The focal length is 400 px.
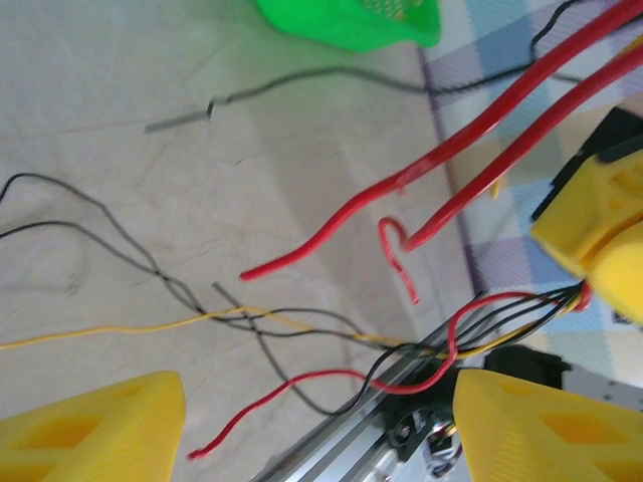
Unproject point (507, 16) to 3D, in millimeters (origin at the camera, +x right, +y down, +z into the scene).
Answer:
(316, -371, 642)

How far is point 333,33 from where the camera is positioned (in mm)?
397

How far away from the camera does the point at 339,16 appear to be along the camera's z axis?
1.119 ft

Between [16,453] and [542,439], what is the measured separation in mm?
82

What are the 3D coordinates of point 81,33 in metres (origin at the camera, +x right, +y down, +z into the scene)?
(-0.147, -0.131, 0.245)

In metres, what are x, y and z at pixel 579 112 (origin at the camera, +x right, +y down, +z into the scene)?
(0.408, -0.200, 0.604)

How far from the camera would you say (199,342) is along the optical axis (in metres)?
0.271

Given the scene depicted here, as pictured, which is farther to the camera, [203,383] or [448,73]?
[448,73]

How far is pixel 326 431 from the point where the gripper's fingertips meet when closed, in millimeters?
288

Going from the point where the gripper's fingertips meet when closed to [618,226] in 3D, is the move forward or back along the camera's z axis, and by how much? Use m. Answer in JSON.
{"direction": "forward", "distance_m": 0.021}

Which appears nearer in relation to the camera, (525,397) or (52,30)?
(525,397)

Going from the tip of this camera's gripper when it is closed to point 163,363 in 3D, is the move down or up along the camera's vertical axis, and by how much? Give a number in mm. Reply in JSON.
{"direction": "down", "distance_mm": 41}

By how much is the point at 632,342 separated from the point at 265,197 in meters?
0.633

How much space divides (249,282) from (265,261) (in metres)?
0.025

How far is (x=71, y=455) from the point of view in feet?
0.195

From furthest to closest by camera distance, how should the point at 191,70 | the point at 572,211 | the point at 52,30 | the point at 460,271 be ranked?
the point at 460,271
the point at 191,70
the point at 52,30
the point at 572,211

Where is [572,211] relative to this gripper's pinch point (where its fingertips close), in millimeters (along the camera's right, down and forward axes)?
(83, -45, 35)

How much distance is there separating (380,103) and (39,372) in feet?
1.555

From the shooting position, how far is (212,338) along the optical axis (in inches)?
10.97

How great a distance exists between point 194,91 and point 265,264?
146mm

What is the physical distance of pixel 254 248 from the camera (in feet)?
1.057

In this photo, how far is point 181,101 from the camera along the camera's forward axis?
0.959 ft

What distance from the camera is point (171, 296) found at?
0.261 metres

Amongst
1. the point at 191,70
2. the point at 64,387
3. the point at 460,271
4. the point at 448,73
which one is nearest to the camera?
the point at 64,387

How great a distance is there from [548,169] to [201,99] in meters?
0.578

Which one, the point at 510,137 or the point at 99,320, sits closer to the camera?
the point at 99,320

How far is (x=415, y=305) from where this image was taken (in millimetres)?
509
